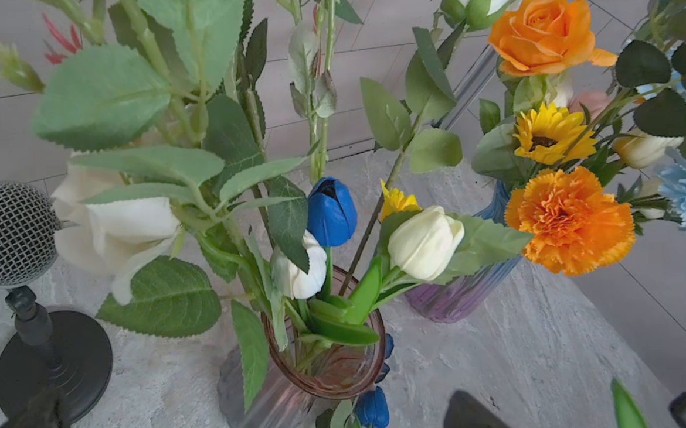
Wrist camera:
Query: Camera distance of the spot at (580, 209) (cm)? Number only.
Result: 33.6
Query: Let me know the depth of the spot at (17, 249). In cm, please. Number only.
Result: 16.5
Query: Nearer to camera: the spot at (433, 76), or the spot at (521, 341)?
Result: spot at (433, 76)
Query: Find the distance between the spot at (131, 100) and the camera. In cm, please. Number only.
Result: 10.7
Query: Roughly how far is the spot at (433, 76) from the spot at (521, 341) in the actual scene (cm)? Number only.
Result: 52.9
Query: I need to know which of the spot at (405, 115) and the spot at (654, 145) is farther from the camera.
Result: spot at (654, 145)
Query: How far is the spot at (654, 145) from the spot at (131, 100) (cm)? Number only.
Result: 46.8
